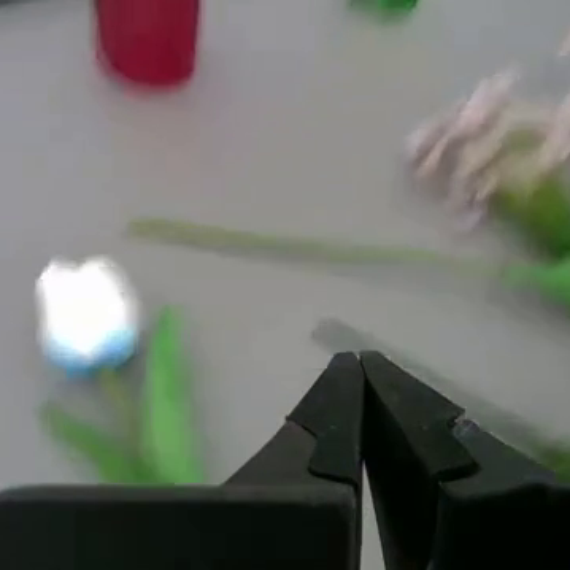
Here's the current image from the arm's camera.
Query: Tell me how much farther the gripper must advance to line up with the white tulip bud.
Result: 8.9 cm
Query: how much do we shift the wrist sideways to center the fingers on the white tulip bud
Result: left 9.6 cm
